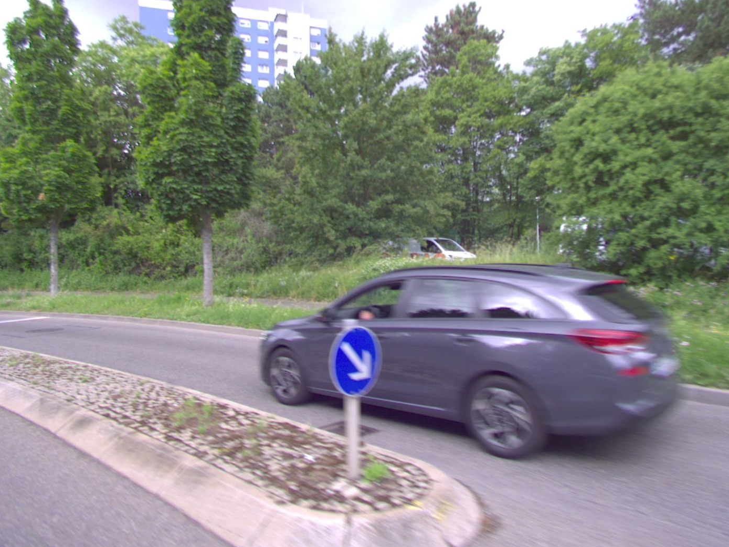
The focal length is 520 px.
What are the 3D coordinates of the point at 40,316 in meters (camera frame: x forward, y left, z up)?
(18.16, 11.03, -1.42)

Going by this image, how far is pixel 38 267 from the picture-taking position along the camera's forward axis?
31319mm

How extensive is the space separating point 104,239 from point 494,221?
21.7 m

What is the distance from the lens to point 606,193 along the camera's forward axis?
11.8 metres

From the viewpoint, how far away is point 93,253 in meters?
27.3

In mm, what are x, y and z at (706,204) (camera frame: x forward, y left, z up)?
(10199, -6795, 1323)

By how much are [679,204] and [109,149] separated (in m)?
28.2

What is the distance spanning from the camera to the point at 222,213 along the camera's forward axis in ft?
52.8

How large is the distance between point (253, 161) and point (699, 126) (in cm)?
1104

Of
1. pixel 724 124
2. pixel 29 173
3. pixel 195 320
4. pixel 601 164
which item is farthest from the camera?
pixel 29 173

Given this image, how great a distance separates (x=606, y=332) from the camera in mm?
3484

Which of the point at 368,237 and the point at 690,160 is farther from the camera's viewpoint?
the point at 368,237

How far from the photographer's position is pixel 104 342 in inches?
449

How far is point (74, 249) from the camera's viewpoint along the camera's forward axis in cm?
2795

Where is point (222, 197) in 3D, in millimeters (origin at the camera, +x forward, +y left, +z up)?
(14242, 3833, 2006)

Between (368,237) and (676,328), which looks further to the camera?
(368,237)

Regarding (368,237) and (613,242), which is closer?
(613,242)

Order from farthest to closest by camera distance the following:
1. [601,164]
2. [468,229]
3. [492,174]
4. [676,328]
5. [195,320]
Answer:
[468,229], [492,174], [195,320], [601,164], [676,328]

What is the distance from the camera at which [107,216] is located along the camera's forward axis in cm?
2609

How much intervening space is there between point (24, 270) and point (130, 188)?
8380 millimetres

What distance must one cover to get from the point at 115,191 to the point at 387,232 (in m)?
18.1

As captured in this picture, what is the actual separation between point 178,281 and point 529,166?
1940cm

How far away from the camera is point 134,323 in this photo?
14.9m
